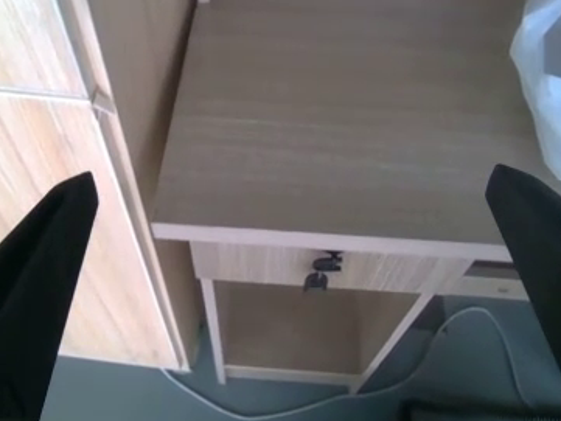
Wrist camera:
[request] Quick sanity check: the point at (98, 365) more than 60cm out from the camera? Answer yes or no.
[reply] yes
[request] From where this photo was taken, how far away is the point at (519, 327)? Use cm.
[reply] 120.1cm
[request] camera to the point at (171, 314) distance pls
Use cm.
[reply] 79.6cm
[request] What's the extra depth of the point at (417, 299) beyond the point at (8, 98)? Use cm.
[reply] 27.3cm
